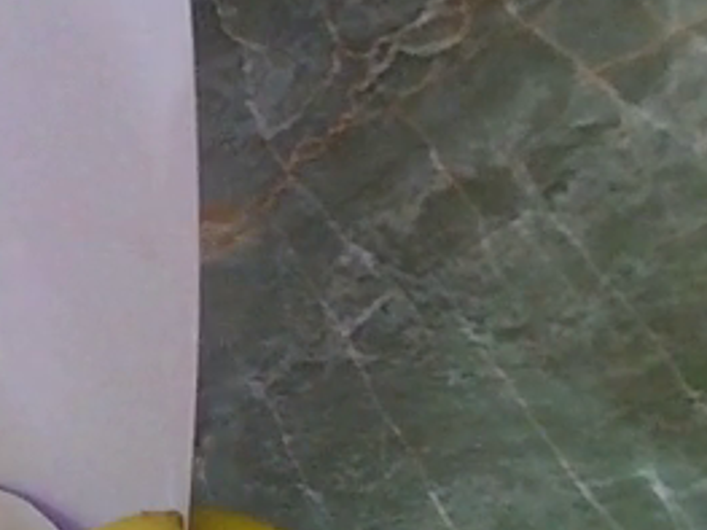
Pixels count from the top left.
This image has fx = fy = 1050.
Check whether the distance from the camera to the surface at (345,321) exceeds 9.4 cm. yes
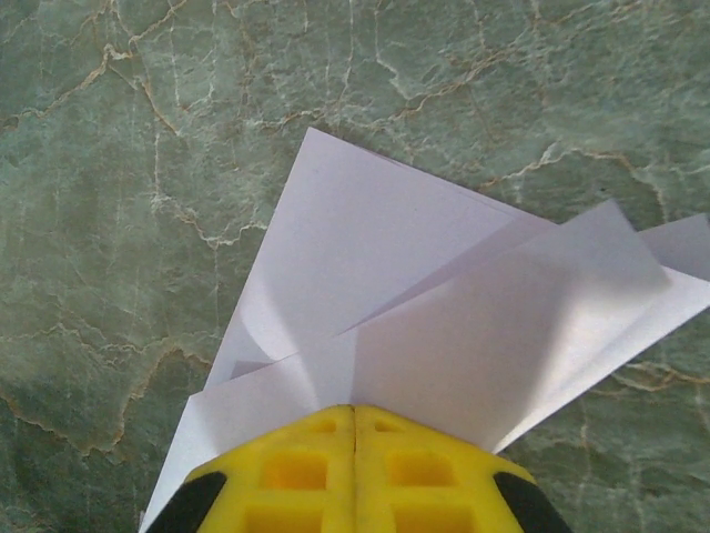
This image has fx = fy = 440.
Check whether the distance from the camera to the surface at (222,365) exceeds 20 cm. no
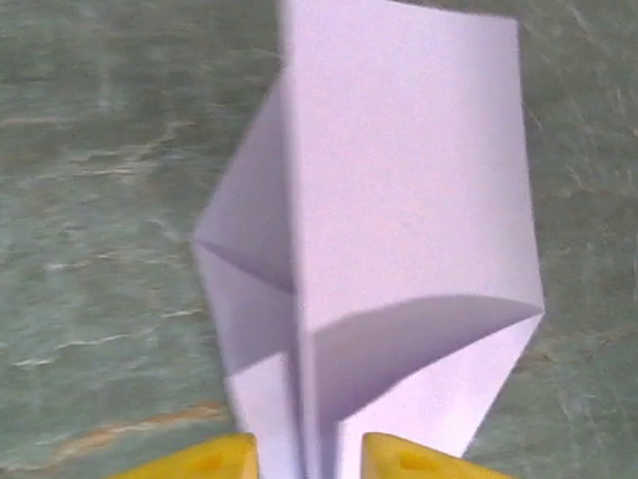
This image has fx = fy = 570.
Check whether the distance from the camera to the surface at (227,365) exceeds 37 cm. no
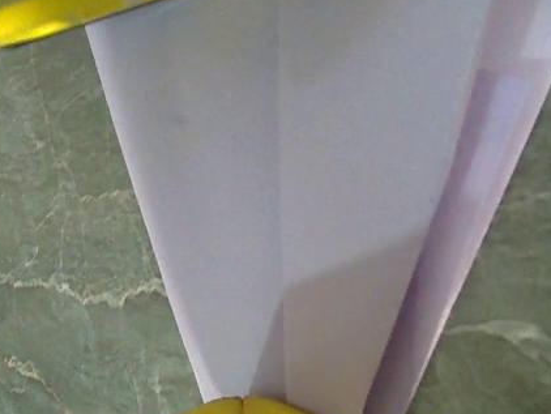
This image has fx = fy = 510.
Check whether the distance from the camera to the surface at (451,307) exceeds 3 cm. yes
